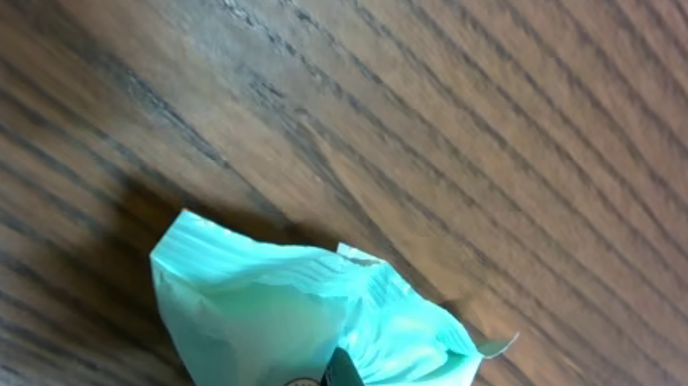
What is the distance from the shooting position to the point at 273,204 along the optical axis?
0.326ft

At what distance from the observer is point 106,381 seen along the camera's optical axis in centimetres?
9.5

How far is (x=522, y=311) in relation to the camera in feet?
0.467

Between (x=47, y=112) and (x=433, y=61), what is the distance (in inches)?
2.83

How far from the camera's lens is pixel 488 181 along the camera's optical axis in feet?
0.403

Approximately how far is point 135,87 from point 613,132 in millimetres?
114

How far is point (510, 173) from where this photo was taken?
125 mm

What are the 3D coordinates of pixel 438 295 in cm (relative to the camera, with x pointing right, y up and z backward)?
(2.2, -2.4, -12.7)

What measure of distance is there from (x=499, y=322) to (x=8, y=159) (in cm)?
11.9

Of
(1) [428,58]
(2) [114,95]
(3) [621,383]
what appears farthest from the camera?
(3) [621,383]

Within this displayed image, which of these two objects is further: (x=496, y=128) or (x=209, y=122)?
(x=496, y=128)

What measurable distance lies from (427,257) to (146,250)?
0.062 metres

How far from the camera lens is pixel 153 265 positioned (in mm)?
85

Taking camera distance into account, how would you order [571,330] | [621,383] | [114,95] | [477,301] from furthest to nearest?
[621,383], [571,330], [477,301], [114,95]

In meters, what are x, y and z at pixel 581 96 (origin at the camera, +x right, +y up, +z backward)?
(0.054, 0.022, -0.128)

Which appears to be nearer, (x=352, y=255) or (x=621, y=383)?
(x=352, y=255)

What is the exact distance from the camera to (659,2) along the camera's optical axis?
0.425ft

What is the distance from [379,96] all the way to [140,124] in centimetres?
4.6

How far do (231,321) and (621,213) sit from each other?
0.377 feet

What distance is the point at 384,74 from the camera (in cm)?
10.2

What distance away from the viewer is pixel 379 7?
0.097 meters

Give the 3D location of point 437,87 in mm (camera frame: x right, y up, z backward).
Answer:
(18, 21, -108)

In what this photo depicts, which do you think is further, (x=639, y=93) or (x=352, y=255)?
(x=639, y=93)
